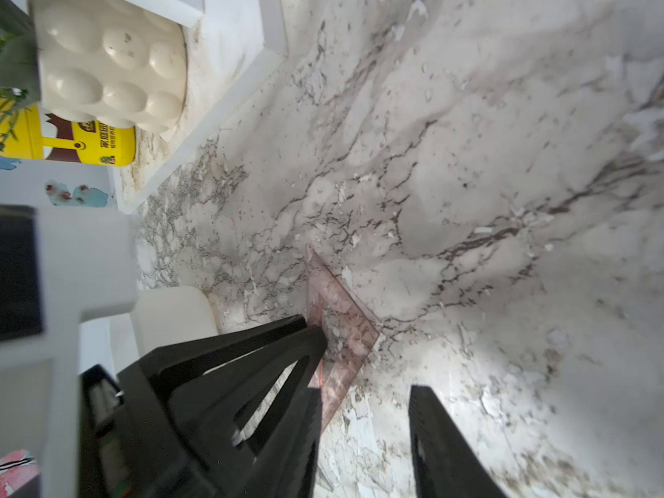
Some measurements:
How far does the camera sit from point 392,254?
approximately 12.9cm

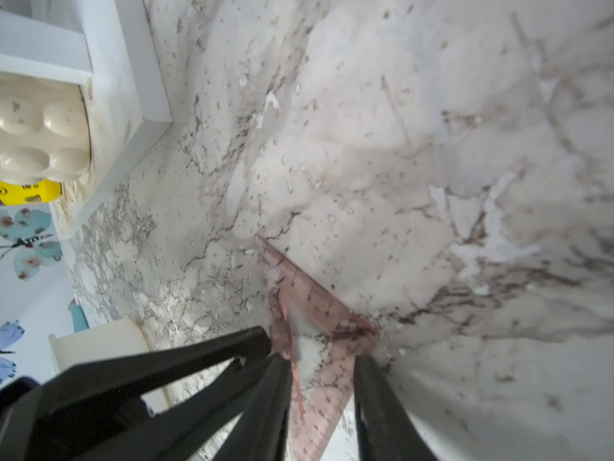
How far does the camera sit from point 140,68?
approximately 15.0cm

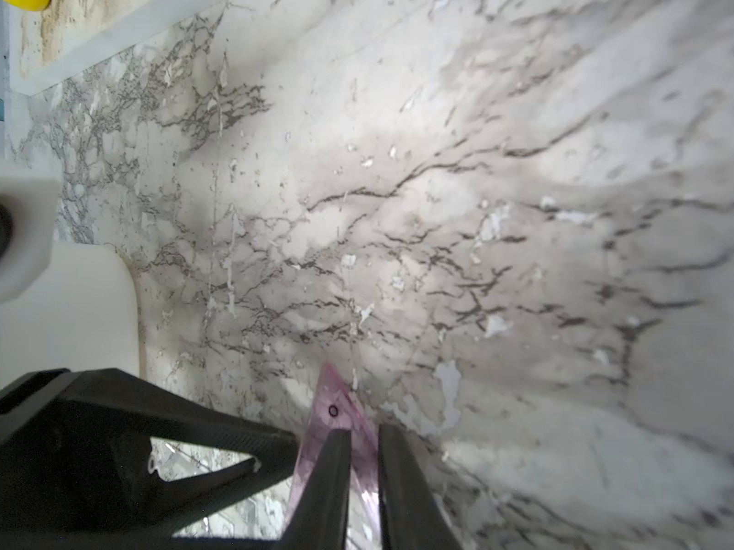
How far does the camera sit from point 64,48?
approximately 21.3cm

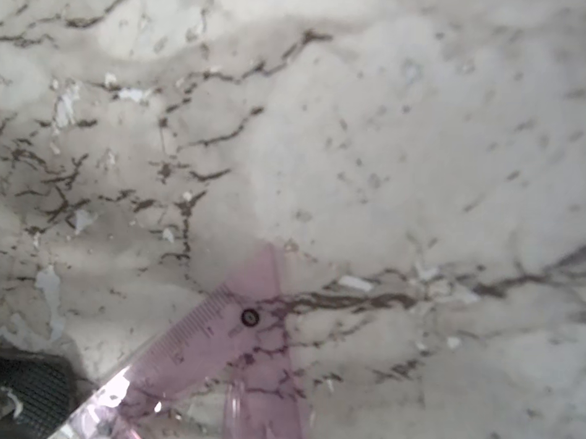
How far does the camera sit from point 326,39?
approximately 8.7cm

